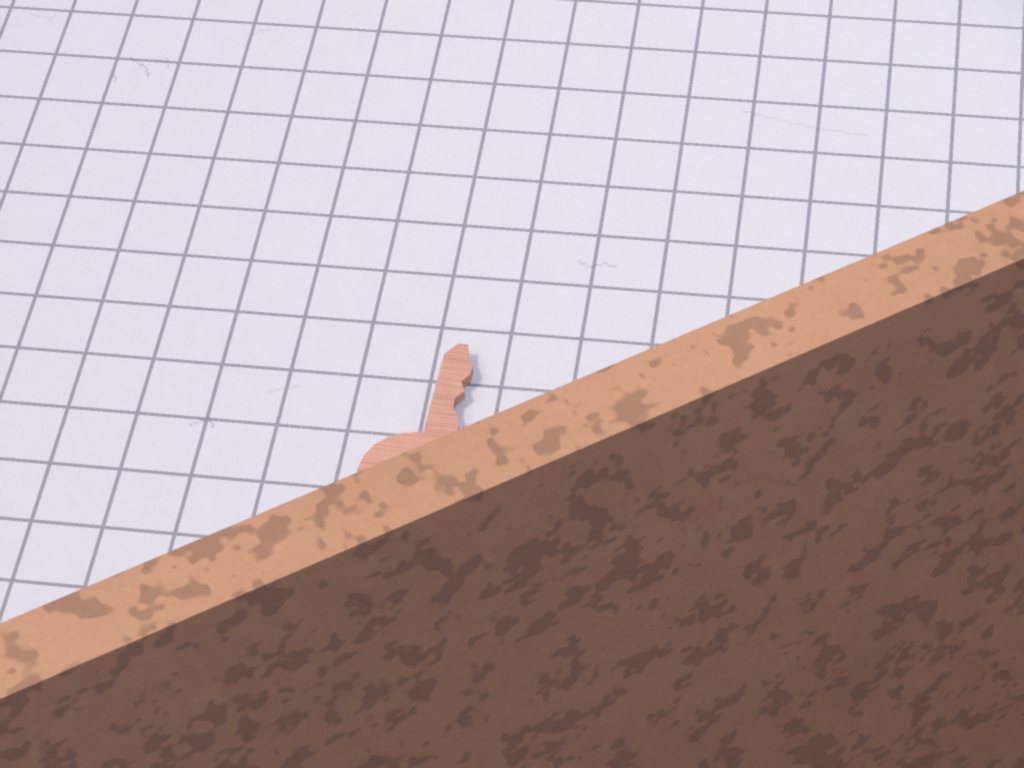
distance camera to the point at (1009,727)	0.30 m
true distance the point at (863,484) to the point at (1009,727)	0.06 m
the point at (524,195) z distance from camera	0.55 m
